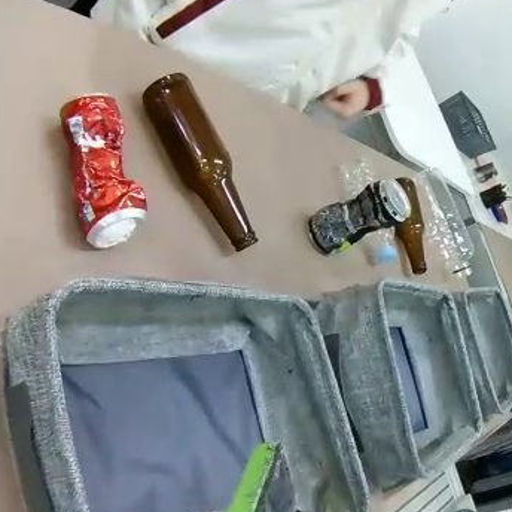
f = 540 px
Q1. If the crushed red can near x=110, y=200 were pushed sideways until it fit snugly against the brown bottle near x=200, y=158, which way would it travel in the photo, right or left?
A1. Right.

Q2. After the wrist spins the camera half a turn around its viewing axis, where would the black can near x=340, y=225 be relative to the brown bottle near x=200, y=158: right or left?
A2. Left.

Q3. If the image were mirrored left to right before planning, on which side, right or left, would the black can near x=340, y=225 appear?
A3. Left.

Q4. As a diptych made by cutting this image in two, which panel shows the crushed red can near x=110, y=200, right or left?
A4. Left.

